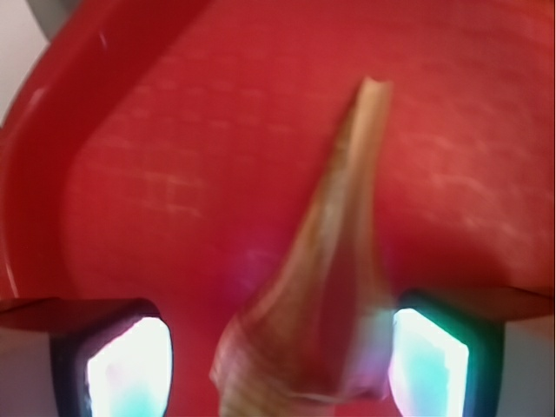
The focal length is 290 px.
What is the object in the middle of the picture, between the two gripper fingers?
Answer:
It is a blurry tan object with a narrow top that widens toward the bottom, possibly a paper or dried plant piece.
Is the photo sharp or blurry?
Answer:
The photo is blurry, with the lower part of the central object especially out of focus.
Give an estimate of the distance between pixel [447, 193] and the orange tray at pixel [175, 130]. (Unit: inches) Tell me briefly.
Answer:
The orange tray at pixel [175, 130] lies at a distance from pixel [447, 193] of about 3.7 in.
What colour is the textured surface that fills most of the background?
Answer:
Red
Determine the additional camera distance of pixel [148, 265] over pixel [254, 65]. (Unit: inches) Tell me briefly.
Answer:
Relative to pixel [254, 65], pixel [148, 265] is further back by 0.8 in.
